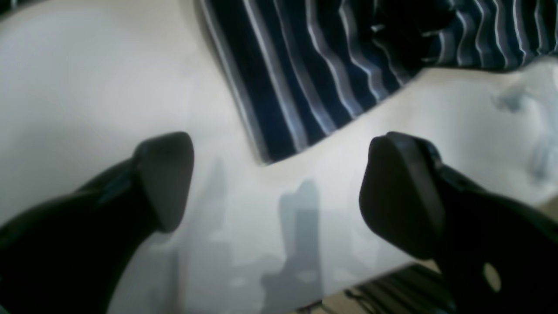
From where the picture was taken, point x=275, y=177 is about 14.6 centimeters away.
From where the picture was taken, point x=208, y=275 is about 13.5 centimeters away.
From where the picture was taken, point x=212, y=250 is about 13.6 centimeters away.
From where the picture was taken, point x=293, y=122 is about 14.9 centimeters away.
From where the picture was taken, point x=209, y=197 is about 13.6 centimeters away.
